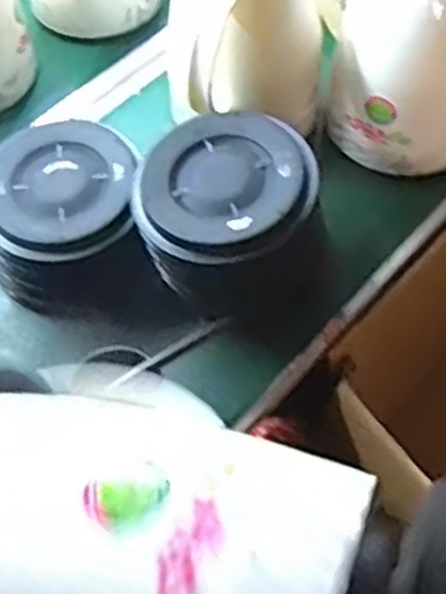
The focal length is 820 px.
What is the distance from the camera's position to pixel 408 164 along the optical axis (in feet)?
2.518

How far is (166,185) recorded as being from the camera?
640 millimetres

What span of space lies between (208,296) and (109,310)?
0.121 metres

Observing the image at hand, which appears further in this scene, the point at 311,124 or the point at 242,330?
the point at 311,124

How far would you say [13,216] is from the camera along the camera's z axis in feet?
2.204

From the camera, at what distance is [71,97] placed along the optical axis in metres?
0.864

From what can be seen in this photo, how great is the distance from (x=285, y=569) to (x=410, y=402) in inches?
36.23

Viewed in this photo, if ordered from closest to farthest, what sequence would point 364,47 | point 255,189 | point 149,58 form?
point 255,189 → point 364,47 → point 149,58

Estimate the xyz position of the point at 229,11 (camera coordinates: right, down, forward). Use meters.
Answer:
(0.005, -0.233, 0.649)

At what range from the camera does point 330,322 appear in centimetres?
72.8

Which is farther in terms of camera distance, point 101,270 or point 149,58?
point 149,58

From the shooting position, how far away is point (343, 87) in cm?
74.9

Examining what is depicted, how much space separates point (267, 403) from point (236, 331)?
66 millimetres

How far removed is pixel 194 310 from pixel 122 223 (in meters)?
0.096

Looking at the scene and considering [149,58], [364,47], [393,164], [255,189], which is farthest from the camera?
[149,58]

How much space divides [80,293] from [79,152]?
13.5 centimetres

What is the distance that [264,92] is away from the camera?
0.740 metres

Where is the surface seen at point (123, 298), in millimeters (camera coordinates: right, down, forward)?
(-93, 1, 771)

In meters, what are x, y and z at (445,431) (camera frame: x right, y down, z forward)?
(0.312, 0.186, 1.166)

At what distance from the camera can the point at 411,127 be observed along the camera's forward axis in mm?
736

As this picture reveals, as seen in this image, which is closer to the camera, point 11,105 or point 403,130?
point 403,130

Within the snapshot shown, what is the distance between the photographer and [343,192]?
83.4 centimetres

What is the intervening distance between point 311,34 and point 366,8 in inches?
2.35
